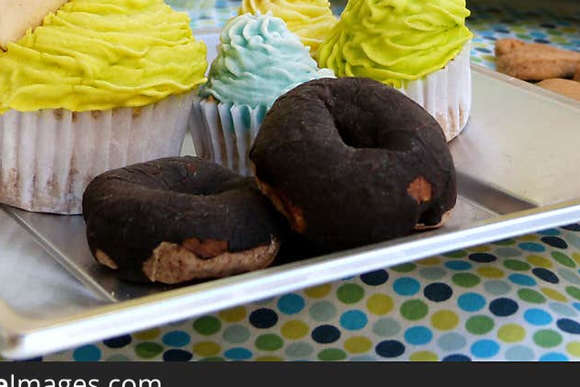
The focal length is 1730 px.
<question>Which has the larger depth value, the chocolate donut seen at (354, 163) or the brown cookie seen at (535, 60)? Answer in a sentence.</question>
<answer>Between the chocolate donut seen at (354, 163) and the brown cookie seen at (535, 60), the greater distance from the camera belongs to the brown cookie.</answer>
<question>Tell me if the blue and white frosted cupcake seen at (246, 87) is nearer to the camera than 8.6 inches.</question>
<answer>No.</answer>
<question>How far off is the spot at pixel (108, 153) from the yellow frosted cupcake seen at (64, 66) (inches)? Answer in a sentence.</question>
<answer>The real-world distance between the yellow frosted cupcake seen at (64, 66) and the spot at pixel (108, 153) is approximately 1.3 inches.</answer>
